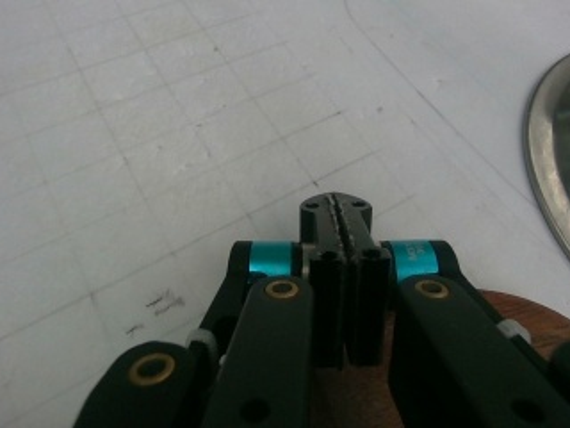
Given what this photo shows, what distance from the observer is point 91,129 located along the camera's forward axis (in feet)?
0.411

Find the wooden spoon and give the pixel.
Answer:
(529, 323)

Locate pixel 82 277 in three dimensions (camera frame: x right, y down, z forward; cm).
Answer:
(-5.4, 1.7, 10.4)

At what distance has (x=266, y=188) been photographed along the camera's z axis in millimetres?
120

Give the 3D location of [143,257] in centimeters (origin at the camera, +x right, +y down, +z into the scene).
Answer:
(-3.9, 1.2, 10.7)

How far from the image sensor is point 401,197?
121 millimetres

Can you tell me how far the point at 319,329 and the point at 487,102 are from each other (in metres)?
0.117

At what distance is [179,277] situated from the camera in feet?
0.346

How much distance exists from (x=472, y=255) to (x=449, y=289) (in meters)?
0.057

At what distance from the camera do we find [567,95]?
14.2 centimetres

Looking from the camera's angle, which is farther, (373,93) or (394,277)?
(373,93)

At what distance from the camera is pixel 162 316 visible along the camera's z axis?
3.96 inches

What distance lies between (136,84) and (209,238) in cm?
6.4

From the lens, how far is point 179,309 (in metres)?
0.102

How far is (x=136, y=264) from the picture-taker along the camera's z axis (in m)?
0.106

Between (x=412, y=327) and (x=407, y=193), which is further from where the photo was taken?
(x=407, y=193)

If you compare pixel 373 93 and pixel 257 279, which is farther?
pixel 373 93

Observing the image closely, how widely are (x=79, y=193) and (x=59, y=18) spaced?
3.12 inches
